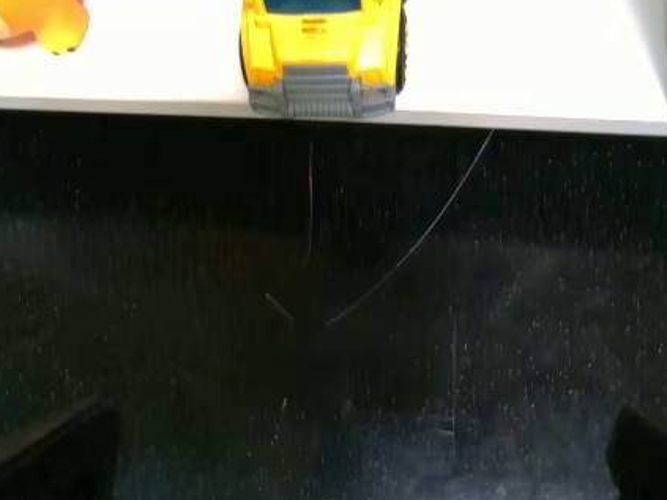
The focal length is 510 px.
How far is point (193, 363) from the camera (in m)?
0.286
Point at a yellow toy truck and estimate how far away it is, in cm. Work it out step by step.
Position in the image: (320, 54)
Endpoints: (242, 53), (402, 53)
Span in pixels = 402 - 242 = 160 px
Real span ≈ 5.7 cm
Depth = focal length * real span / span in pixels = 510 * 5.7 / 160 = 18.2 cm
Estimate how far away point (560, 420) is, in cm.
26.1
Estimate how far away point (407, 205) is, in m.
0.298
